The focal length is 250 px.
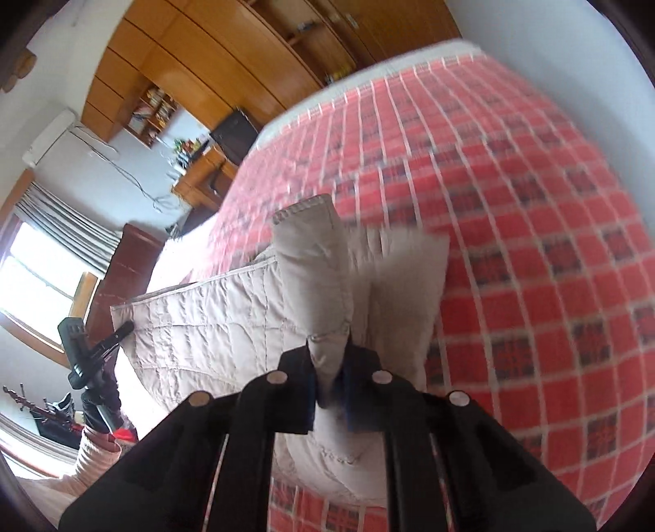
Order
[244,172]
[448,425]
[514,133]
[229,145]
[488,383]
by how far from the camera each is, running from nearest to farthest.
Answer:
[448,425] → [488,383] → [514,133] → [244,172] → [229,145]

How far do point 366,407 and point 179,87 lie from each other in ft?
8.362

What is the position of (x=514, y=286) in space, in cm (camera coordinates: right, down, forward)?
(19.1, 1.7, 20.7)

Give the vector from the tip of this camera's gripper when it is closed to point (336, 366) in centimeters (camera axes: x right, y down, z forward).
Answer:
(0.2, 0.1, -3.6)

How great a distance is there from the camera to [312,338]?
0.313 feet

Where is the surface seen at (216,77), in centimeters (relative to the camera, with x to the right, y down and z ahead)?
(-93.1, -159.2, 144.5)

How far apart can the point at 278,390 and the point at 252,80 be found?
2208 mm

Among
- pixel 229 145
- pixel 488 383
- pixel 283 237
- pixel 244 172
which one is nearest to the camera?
pixel 283 237

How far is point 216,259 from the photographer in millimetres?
612

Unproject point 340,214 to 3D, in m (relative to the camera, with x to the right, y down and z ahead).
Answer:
(0.018, -0.088, 0.390)

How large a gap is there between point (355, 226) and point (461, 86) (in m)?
0.400

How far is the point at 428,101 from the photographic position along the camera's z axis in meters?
0.401

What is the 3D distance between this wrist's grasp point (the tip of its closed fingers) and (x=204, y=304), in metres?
0.130

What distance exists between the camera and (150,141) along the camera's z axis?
237.1 centimetres

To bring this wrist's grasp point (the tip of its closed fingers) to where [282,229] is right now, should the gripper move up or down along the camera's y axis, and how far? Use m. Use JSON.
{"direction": "up", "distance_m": 0.051}

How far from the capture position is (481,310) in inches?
8.63

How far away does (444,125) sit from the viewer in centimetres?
34.5

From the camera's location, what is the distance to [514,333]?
18.8 cm

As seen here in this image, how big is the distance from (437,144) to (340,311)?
364mm

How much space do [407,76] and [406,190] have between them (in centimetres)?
45.1

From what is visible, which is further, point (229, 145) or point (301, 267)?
point (229, 145)

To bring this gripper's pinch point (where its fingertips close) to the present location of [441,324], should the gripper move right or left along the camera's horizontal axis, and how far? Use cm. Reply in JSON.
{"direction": "right", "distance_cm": 11.6}

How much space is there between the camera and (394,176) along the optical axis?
0.360 meters

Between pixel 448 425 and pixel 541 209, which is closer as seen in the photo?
pixel 448 425

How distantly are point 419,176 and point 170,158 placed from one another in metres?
3.535

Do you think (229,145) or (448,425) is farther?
(229,145)

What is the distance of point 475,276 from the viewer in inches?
9.39
